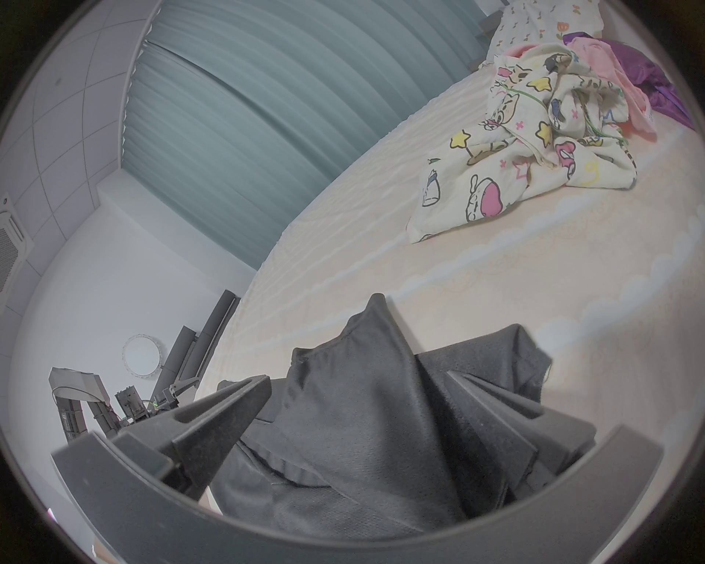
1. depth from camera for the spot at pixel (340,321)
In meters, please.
0.212 m, roughly.
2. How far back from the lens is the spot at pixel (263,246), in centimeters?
Roughly 212.1 cm.
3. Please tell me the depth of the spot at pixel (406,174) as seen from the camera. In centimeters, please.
About 31.1 cm.
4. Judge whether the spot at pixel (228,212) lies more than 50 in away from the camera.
Yes
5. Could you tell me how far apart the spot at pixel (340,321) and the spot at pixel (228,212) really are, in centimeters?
Somewhere around 217.0 cm.
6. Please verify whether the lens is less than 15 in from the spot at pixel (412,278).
Yes
